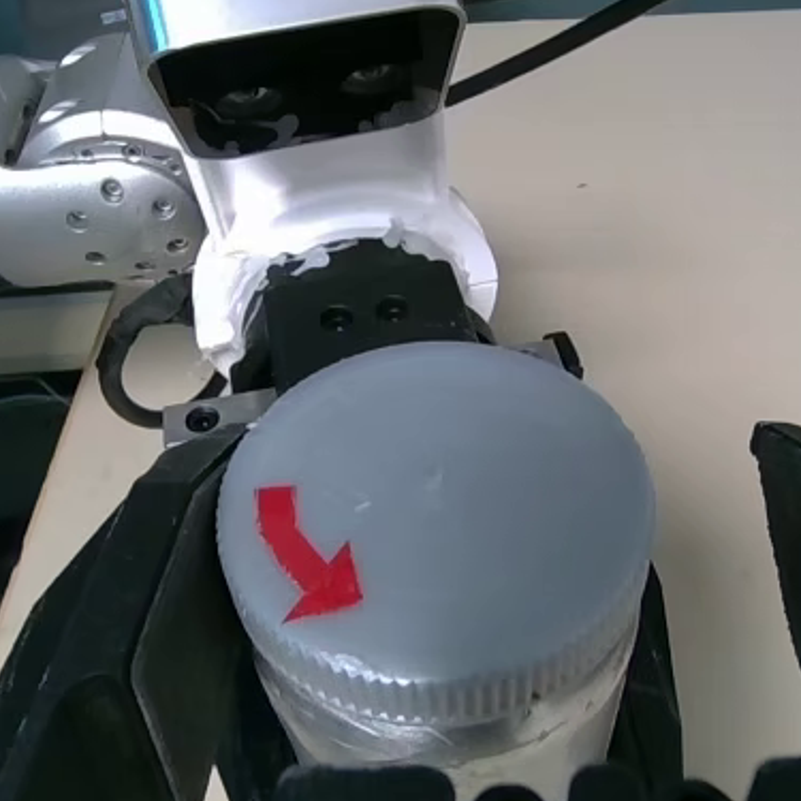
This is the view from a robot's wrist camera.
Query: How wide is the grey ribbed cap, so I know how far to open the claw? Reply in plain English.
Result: My estimate is 0.049 m.
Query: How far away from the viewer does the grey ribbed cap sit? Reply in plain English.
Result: About 0.093 m from the camera.
